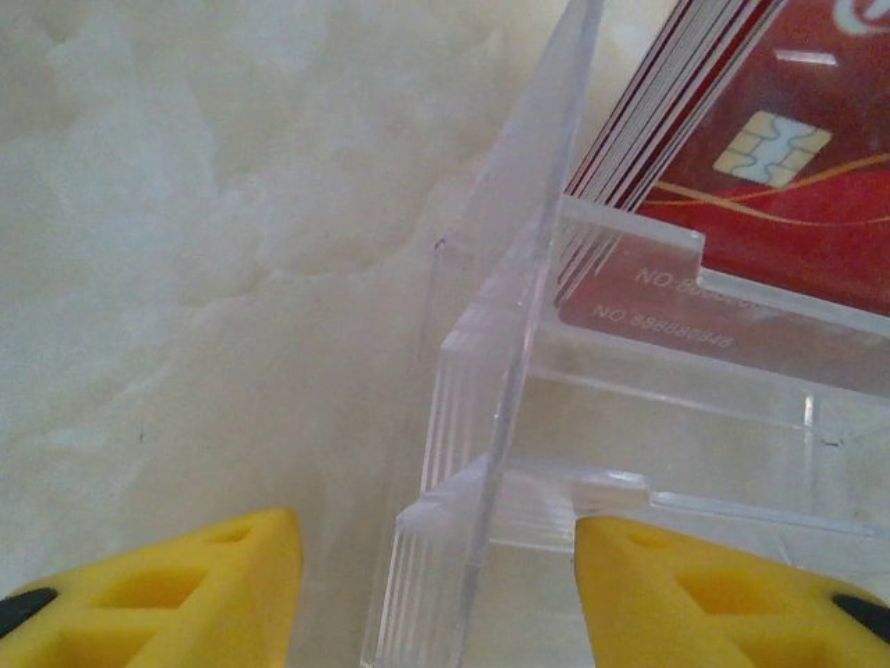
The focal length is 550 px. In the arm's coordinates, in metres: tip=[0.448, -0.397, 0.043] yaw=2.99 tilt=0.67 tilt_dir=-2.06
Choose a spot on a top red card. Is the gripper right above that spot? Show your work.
Top red card: at (780, 174)
Going straight down, the gripper lands at: (413, 518)
Error right in the image ≈ 0.036 m
Error up in the image ≈ 0.052 m
Image right, in the arm's axes = (cos(yaw), sin(yaw)) = (cos(2.99), sin(2.99)) = (-0.989, 0.151)
Image up, in the arm's axes = (-sin(yaw), cos(yaw)) = (-0.151, -0.989)
Move = error right * image right + error up * image up = 0.036 * (-0.989, 0.151) + 0.052 * (-0.151, -0.989) = (-0.043, -0.046) m
Target = tip + move = (0.448, -0.397) + (-0.043, -0.046) = (0.405, -0.443) m
Length of the move = sqrt((-0.043)^2 + (-0.046)^2) = 0.063 m
Lined up (within 0.02 m)? 0.063 >= 0.02, so no
